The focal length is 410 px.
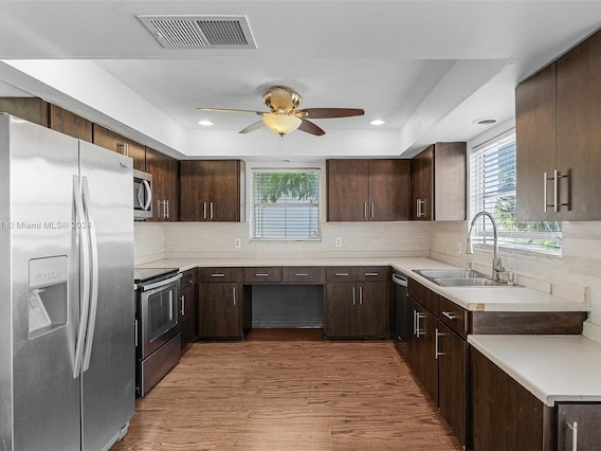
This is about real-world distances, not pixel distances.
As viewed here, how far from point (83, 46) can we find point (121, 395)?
1887 mm

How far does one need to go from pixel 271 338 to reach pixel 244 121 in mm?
2422

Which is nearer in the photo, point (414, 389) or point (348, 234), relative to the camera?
point (414, 389)

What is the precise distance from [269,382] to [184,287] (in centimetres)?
133

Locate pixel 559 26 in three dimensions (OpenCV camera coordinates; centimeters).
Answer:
(101, -77, 160)

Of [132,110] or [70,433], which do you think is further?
[132,110]

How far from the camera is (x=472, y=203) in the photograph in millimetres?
3876

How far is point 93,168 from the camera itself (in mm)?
2100

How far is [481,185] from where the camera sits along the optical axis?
12.1ft

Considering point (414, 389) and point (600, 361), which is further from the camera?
point (414, 389)

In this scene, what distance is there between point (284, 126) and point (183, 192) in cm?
214

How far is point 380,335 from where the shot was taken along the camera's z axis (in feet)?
14.6

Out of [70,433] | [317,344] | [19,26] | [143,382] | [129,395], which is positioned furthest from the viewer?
[317,344]

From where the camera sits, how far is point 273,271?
445 cm

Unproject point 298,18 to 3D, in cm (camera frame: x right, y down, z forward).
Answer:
(-1, -77, 152)

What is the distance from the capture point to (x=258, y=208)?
5.18 m

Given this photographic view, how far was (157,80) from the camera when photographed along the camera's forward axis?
3.00 m

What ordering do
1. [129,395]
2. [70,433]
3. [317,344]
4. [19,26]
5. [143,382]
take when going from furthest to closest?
[317,344], [143,382], [129,395], [70,433], [19,26]

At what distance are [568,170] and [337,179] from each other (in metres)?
3.10

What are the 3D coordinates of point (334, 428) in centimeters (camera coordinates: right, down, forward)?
(22, 131, 263)

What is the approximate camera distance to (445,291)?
8.28ft

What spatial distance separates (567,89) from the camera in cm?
179

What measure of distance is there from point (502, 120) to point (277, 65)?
169 centimetres
